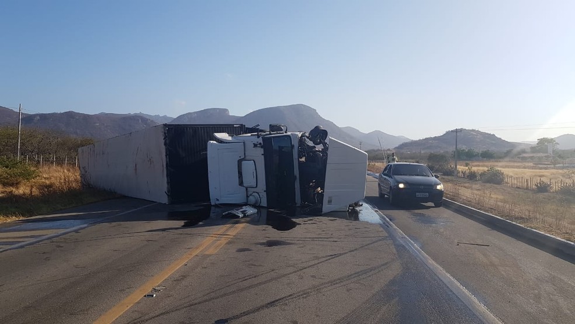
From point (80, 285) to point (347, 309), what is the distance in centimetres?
364

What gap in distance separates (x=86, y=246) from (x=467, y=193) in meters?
19.1

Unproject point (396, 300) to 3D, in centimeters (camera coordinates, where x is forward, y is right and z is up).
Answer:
(566, 137, -174)

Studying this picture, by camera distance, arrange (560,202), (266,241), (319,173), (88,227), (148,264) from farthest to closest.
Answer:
1. (560,202)
2. (319,173)
3. (88,227)
4. (266,241)
5. (148,264)

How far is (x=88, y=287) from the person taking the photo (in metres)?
6.09

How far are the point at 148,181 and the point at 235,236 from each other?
28.9 feet

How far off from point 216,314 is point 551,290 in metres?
4.64

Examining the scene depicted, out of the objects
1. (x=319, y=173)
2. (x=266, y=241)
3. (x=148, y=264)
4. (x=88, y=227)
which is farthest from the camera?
(x=319, y=173)

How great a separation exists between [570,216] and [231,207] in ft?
37.6

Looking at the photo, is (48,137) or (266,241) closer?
(266,241)

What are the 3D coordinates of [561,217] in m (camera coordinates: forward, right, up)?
(14.55, 8.83, -1.80)

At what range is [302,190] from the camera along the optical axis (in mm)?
14086

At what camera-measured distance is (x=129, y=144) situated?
62.2 feet

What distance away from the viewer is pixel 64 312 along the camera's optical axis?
511 cm

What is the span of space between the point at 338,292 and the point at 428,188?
11249 mm

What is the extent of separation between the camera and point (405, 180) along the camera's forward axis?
16.7 metres

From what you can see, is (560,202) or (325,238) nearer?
(325,238)

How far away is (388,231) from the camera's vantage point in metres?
10.9

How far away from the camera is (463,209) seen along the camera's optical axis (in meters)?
15.9

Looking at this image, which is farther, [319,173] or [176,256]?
[319,173]

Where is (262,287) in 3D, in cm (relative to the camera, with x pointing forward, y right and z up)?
(614, -35, -171)

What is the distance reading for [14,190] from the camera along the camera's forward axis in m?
19.4

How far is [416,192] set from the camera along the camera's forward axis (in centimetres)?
1630
